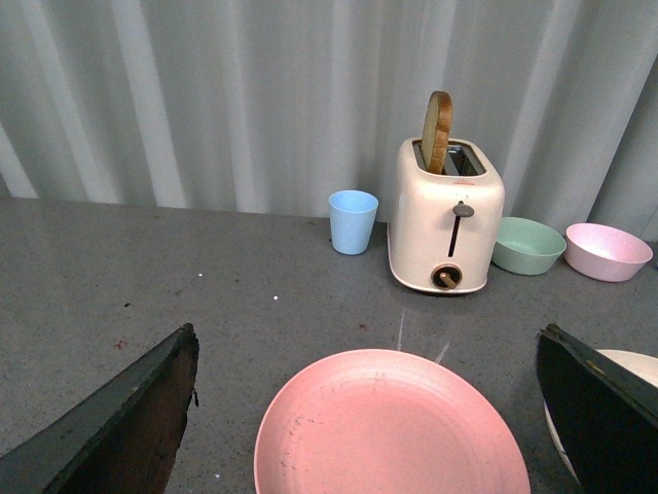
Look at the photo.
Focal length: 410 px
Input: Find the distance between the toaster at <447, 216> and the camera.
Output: 49.8 centimeters
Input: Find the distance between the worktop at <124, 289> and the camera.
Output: 56.7 centimeters
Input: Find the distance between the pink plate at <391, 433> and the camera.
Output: 39.3 centimeters
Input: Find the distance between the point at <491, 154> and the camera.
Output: 69.6 centimeters
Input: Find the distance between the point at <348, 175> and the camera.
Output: 72.6 centimeters
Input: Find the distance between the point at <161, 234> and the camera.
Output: 70.7 centimeters
